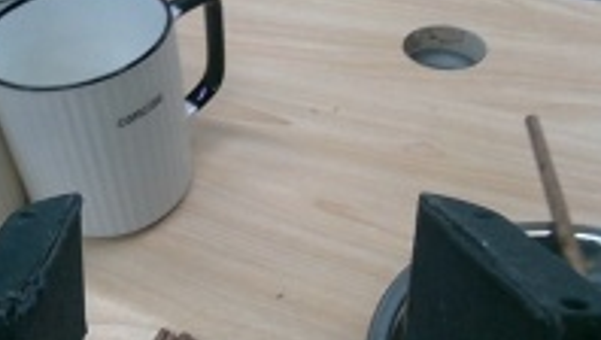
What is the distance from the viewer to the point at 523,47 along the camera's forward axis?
1.419 feet

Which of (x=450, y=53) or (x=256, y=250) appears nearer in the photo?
(x=256, y=250)

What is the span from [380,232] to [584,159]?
0.378 ft

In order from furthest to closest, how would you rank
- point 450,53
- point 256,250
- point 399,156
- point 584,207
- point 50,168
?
point 450,53, point 399,156, point 584,207, point 256,250, point 50,168

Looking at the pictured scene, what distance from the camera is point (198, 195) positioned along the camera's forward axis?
335mm

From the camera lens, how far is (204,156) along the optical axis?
358 millimetres

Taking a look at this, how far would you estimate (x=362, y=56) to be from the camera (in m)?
0.427

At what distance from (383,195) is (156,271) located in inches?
4.66

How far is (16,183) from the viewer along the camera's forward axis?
0.303m

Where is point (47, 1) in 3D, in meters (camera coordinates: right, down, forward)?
(-0.120, -0.080, 0.301)

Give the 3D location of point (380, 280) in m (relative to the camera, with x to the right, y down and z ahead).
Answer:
(0.034, 0.049, 0.300)

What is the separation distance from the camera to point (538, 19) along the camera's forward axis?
45.5cm

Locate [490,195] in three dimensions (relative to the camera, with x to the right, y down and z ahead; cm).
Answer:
(9.0, 1.3, 33.9)

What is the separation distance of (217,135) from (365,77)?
0.329ft

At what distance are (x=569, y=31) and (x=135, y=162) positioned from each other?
29.7cm

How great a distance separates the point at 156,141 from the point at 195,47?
168mm

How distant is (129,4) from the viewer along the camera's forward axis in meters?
0.305

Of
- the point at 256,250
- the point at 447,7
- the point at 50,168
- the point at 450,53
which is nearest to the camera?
the point at 50,168

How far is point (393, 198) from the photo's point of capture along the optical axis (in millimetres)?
336

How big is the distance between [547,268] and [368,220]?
0.802ft

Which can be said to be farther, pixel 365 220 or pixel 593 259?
pixel 365 220

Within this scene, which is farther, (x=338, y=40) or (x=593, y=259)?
(x=338, y=40)

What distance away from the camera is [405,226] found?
32.3 centimetres
